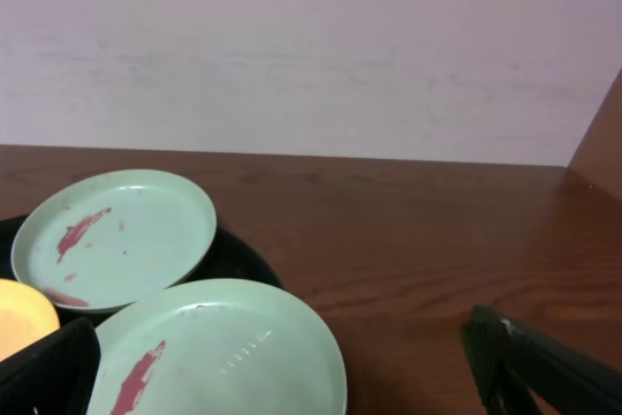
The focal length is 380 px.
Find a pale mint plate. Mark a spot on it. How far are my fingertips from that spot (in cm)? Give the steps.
Where the fingertips would meet: at (270, 343), depth ~ 9.5 cm
Pale mint plate: at (114, 240), depth ~ 36.3 cm
Forward = object depth - fingertip depth = 36.3 - 9.5 = 26.8 cm
Right of the fingertips ~ -15.2 cm
Down from the fingertips ~ -0.1 cm
Straight-line distance = sqrt(forward**2 + right**2 + down**2) = sqrt(26.8**2 + (-15.2)**2 + (-0.1)**2) = 30.8 cm
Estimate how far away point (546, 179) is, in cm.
56.0
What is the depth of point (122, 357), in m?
0.256
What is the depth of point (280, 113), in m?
0.550
